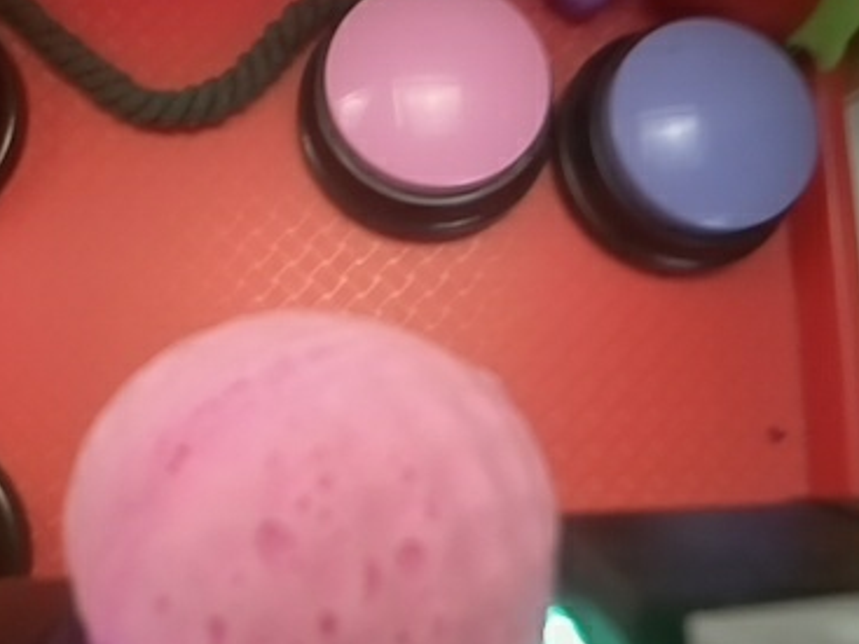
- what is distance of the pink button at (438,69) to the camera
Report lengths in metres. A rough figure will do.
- 0.23 metres.
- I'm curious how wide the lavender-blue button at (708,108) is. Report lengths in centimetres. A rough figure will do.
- 7 centimetres.
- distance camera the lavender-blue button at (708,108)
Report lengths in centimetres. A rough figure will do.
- 23 centimetres.
